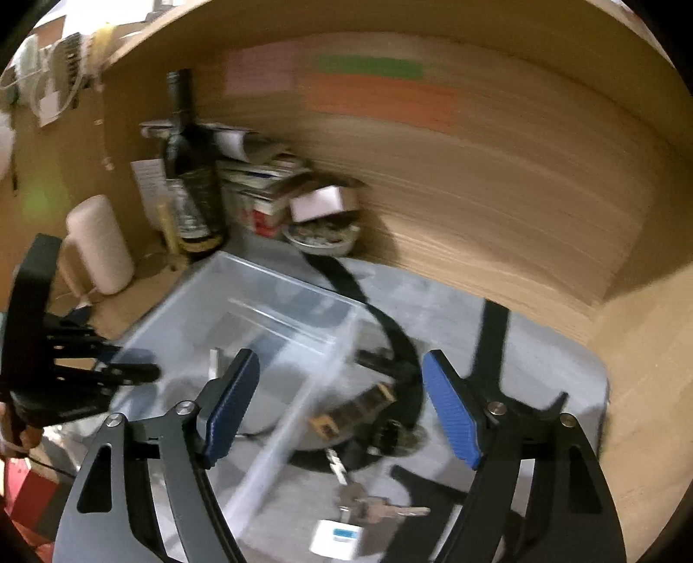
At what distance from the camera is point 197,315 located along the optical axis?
254mm

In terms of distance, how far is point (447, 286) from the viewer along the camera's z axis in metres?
0.355

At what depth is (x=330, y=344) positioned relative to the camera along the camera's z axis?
0.898ft

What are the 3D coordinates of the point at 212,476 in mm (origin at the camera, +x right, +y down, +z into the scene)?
(-110, 164, 170)

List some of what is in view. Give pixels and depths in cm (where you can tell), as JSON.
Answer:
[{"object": "small wooden block", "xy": [351, 411], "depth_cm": 22.3}, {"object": "white tag", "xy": [335, 537]}, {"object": "box", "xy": [243, 295], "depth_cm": 29.5}]

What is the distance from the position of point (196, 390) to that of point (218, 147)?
11.54 inches

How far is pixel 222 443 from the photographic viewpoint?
2.64 inches

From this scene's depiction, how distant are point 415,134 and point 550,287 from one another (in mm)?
302

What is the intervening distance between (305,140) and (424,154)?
186 millimetres

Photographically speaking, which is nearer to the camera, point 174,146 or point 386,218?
point 174,146

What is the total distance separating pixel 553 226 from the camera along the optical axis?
0.891ft

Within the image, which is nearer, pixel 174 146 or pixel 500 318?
pixel 174 146

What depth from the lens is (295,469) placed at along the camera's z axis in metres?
0.187

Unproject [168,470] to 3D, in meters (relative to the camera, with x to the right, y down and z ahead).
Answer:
(-0.043, 0.046, 0.045)

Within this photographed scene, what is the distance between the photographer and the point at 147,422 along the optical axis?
6.0cm

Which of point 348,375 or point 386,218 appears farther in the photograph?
point 386,218

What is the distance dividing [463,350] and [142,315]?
42.7cm

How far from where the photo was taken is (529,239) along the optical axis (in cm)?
30.3
